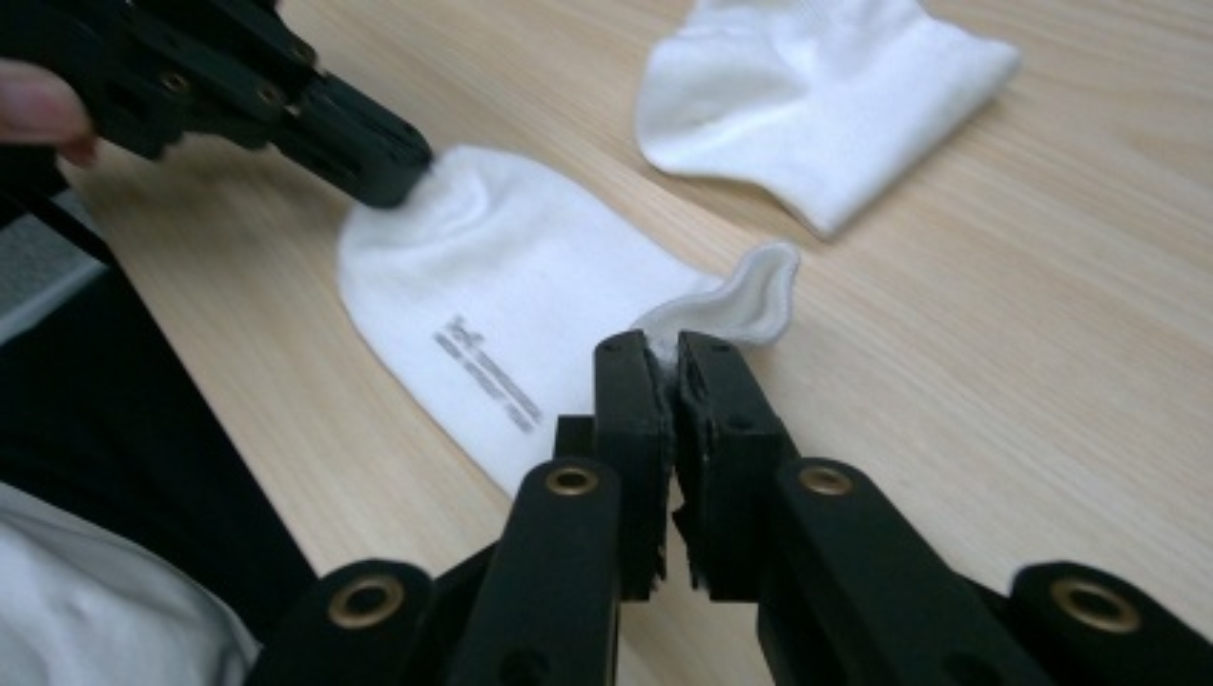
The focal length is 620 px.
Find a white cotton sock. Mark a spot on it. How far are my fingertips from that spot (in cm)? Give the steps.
Where the fingertips would meet: at (654, 378), depth ≈ 11.2 cm
White cotton sock: at (805, 92), depth ≈ 20.1 cm
Ahead = object depth - fingertip depth = 20.1 - 11.2 = 8.9 cm
Right of the fingertips ≈ 5.6 cm
Down from the fingertips ≈ -8.7 cm
Straight-line distance = √(ahead² + right² + down²) = √(8.9² + 5.6² + (-8.7)²) = 13.6 cm
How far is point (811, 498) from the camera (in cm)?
6.6
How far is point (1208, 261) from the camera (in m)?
0.17
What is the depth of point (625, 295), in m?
0.19
